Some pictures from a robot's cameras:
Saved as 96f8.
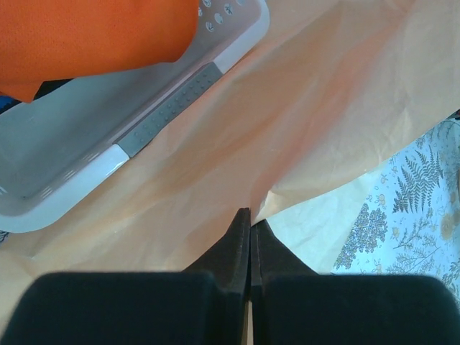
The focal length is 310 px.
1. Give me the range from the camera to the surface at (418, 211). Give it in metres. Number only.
0.457
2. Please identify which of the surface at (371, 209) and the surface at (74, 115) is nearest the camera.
surface at (74, 115)
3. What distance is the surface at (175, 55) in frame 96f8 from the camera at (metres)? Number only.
0.224
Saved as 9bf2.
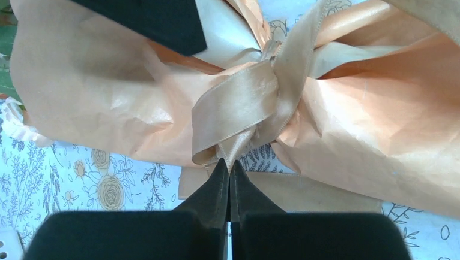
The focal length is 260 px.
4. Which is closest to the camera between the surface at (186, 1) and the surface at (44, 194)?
surface at (186, 1)
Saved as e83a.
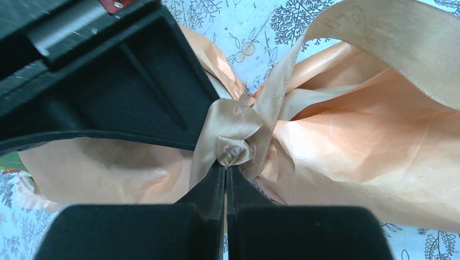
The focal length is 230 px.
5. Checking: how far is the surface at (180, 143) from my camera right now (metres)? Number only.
0.117
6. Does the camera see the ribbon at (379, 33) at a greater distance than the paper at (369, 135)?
No.
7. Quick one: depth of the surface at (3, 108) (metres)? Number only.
0.082
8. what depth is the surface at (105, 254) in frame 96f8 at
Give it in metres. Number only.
0.234
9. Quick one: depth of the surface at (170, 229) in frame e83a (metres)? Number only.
0.031
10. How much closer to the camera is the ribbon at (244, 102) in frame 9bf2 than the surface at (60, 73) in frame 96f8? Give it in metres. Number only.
0.039
